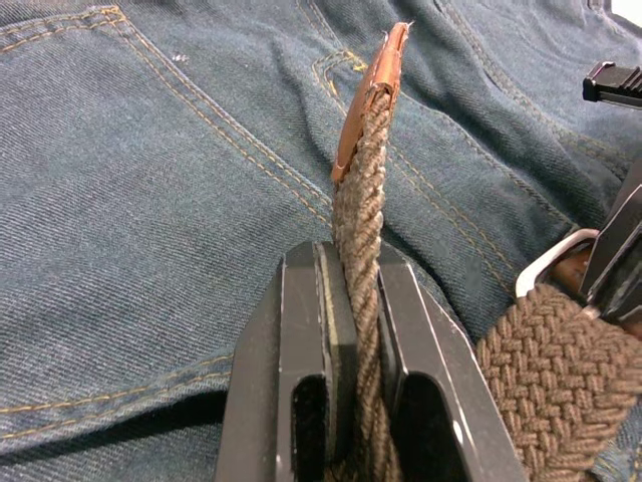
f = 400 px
1. which one is more distant the spot at pixel 228,155 or the spot at pixel 500,86
A) the spot at pixel 228,155 B) the spot at pixel 500,86
B)
2. What's the camera depth reading for the spot at pixel 211,35?
A) 38.9 cm B) 19.4 cm
B)
3. Figure out whether the spot at pixel 376,402 or the spot at pixel 216,290 is nearer the camera.
A) the spot at pixel 376,402 B) the spot at pixel 216,290
A)
4. what's the gap in depth from the spot at pixel 48,81 to the spot at pixel 328,44
A) 5.2 cm B) 2.8 cm
A)
5. Could you work out the distance between the spot at pixel 48,81 and the spot at pixel 216,290?
A) 8.5 cm B) 17.9 cm C) 12.3 cm
C)
